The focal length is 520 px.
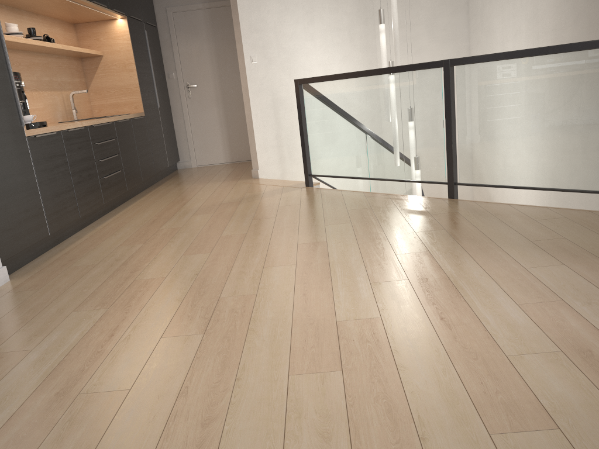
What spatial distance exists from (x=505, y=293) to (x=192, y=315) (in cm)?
135

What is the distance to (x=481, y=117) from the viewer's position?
11.7 feet

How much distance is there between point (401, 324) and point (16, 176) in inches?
105

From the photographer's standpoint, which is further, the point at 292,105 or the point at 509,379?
the point at 292,105

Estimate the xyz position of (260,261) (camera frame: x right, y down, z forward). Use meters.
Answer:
(-0.22, 0.21, 2.95)

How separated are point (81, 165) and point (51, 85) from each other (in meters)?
1.38

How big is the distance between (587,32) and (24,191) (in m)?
4.26

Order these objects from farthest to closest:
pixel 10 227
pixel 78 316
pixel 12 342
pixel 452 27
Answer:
pixel 452 27, pixel 10 227, pixel 78 316, pixel 12 342

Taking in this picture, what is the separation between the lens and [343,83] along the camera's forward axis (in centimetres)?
437

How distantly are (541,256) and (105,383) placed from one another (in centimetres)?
203

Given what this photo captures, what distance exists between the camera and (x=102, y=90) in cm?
592

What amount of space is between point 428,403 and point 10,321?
2007 mm

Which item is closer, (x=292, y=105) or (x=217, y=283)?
(x=217, y=283)

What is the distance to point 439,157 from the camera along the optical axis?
390 cm

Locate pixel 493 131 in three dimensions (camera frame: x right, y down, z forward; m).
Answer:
(1.33, -0.64, 3.54)

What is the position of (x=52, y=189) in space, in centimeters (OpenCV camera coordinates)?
(-179, -26, 376)

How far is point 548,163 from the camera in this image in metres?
3.33

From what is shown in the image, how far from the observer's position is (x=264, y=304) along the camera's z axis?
234 cm

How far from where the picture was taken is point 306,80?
4637 mm

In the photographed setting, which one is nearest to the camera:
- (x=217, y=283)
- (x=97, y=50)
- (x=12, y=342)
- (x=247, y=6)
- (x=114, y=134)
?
(x=12, y=342)

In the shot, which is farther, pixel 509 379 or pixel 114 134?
pixel 114 134

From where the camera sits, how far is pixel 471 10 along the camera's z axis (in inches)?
263

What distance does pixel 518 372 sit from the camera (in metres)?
1.61
